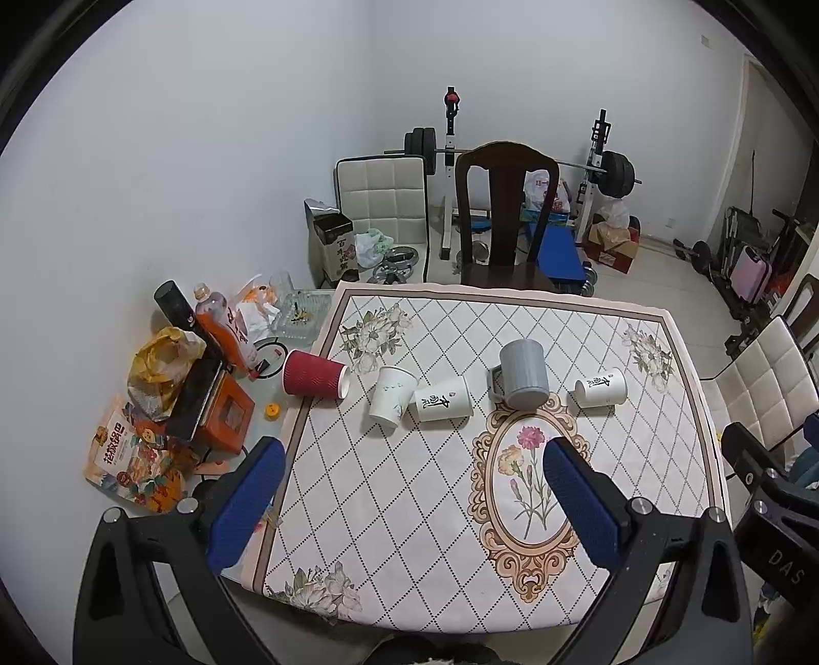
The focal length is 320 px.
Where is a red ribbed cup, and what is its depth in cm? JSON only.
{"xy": [315, 375], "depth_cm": 52.3}
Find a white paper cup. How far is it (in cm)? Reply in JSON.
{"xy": [390, 396], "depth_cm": 49.9}
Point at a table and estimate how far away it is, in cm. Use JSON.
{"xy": [410, 536], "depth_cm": 40.7}
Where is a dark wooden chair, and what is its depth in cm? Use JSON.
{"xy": [504, 219], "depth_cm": 114.6}
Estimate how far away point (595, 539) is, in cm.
7.0
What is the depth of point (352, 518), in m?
0.43
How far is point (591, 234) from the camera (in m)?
1.85
